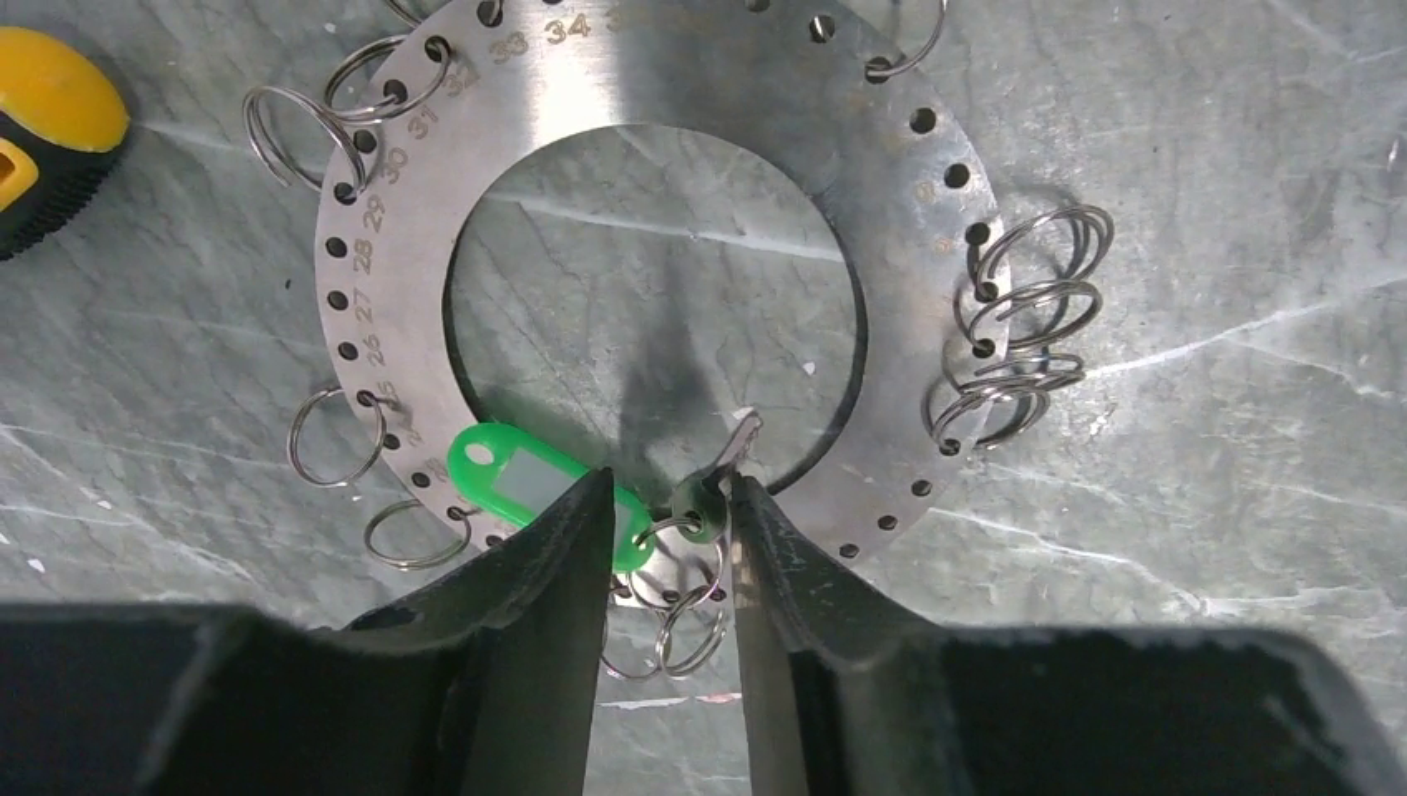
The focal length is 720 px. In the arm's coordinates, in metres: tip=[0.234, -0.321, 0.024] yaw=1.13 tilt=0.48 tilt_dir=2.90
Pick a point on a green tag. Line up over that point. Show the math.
Green tag: at (510, 473)
Where the gripper would land: (680, 458)
Gap right in the picture ≈ -0.036 m
Gap up in the picture ≈ -0.001 m
Picture right, in the arm's axes = (cos(yaw), sin(yaw)) = (cos(1.13), sin(1.13)) = (0.427, 0.904)
Picture up, in the arm's axes = (-sin(yaw), cos(yaw)) = (-0.904, 0.427)
Move = gap right × picture right + gap up × picture up = -0.036 × (0.427, 0.904) + (-0.001) × (-0.904, 0.427) = (-0.014, -0.033) m
New position = tip + move = (0.234, -0.321) + (-0.014, -0.033) = (0.220, -0.354) m
Length of the move = √((-0.014)² + (-0.033)²) = 0.036 m
Lined up before the move (within 0.02 m)? 0.036 ≥ 0.02, so no
